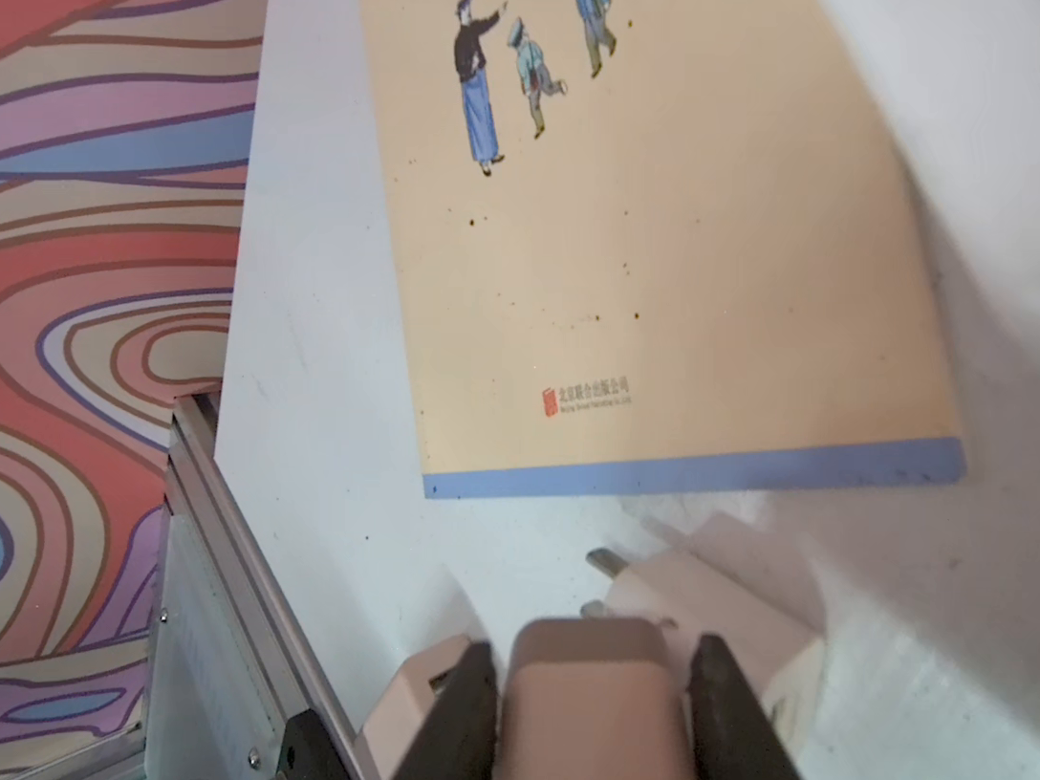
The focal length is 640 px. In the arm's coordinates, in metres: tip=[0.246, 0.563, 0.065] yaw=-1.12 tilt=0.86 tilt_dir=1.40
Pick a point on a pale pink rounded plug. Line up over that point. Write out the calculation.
Pale pink rounded plug: pixel (588, 737)
Going straight down, the gripper lands at: (768, 573)
Offset right in the image ≈ 0.012 m, after correcting for the viewing angle (in raw pixels, the point is left of the landing spot)
Offset up in the image ≈ 0.003 m
Image right, in the arm's axes = (cos(yaw), sin(yaw)) = (cos(-1.12), sin(-1.12)) = (0.436, -0.900)
Image up, in the arm's axes = (-sin(yaw), cos(yaw)) = (0.900, 0.436)
Move = offset right × image right + offset up × image up = 0.012 × (0.436, -0.900) + 0.003 × (0.900, 0.436) = (0.008, -0.009) m
Goal = tip + move = (0.246, 0.563) + (0.008, -0.009) = (0.254, 0.554) m
Length of the move = √(0.008² + (-0.009)²) = 0.012 m
Already lined up (within 0.02 m)? 0.012 < 0.02, so yes
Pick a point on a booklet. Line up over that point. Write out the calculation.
Booklet: pixel (650, 135)
Going straight down, the gripper lands at: (768, 573)
Offset right in the image ≈ -0.028 m
Offset up in the image ≈ 0.087 m
Image right, in the arm's axes = (cos(yaw), sin(yaw)) = (cos(-1.12), sin(-1.12)) = (0.436, -0.900)
Image up, in the arm's axes = (-sin(yaw), cos(yaw)) = (0.900, 0.436)
Move = offset right × image right + offset up × image up = -0.028 × (0.436, -0.900) + 0.087 × (0.900, 0.436) = (0.066, 0.063) m
Goal = tip + move = (0.246, 0.563) + (0.066, 0.063) = (0.312, 0.626) m
Length of the move = √(0.066² + 0.063²) = 0.091 m
Already lined up (within 0.02 m)? 0.091 ≥ 0.02, so no
